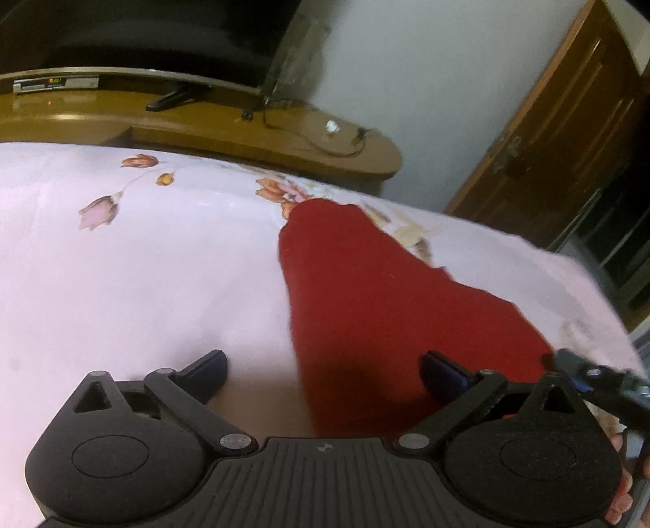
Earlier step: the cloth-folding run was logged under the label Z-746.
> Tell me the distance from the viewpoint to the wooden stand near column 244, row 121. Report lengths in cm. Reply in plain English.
The camera's distance to the wooden stand near column 244, row 121 comes out to 59.5 centimetres.
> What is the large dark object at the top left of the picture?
It is a flat-screen TV.
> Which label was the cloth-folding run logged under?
The run was logged under the label Z-746.
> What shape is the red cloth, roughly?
Roughly triangular
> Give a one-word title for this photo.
Bedroom
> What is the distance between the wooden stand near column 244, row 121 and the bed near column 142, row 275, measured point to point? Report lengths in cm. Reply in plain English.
A string stretched from the wooden stand near column 244, row 121 to the bed near column 142, row 275 would measure 55.2 centimetres.
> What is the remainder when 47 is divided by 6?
The remainder is 5
